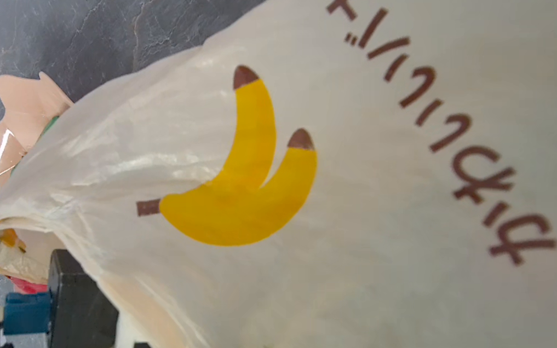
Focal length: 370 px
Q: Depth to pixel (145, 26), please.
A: about 32.1 cm
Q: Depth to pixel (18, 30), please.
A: about 42.5 cm
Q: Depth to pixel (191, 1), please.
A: about 29.6 cm
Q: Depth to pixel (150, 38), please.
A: about 32.1 cm
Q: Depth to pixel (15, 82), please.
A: about 34.1 cm
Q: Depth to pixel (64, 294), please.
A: about 11.7 cm
